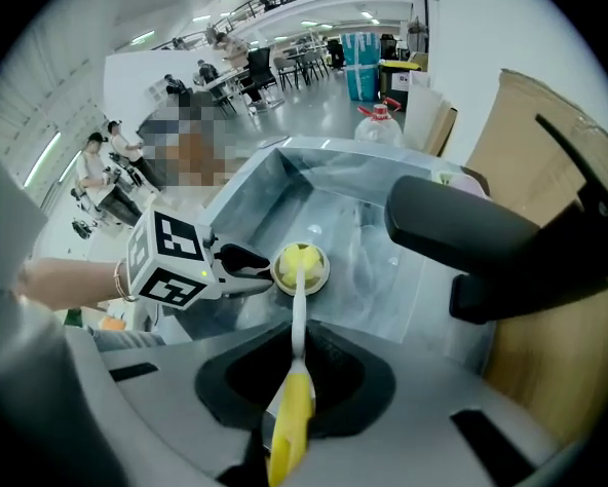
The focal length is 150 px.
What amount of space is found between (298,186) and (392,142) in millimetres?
560

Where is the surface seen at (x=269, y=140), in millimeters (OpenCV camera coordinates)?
(-91, -277, 365)

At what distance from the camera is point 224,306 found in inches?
12.14

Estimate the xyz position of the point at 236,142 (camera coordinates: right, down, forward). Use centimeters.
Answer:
(-100.6, -153.3, 198.5)

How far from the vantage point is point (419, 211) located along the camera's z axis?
63 mm

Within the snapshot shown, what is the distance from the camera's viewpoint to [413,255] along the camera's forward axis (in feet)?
0.691

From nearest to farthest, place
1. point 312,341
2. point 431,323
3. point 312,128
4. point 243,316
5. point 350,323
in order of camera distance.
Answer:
point 312,341
point 431,323
point 350,323
point 243,316
point 312,128

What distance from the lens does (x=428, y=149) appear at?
2.147ft

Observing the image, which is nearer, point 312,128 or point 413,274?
point 413,274

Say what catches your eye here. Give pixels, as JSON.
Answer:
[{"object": "black faucet", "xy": [486, 247]}]

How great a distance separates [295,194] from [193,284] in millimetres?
345

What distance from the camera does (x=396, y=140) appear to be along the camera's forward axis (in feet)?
1.948

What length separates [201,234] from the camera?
16.5 cm

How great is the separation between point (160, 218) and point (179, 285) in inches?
2.67

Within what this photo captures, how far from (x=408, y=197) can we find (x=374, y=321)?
25.7cm

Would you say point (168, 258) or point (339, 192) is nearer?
point (168, 258)

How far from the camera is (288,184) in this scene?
0.433 meters

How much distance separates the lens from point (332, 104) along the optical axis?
1.896 meters
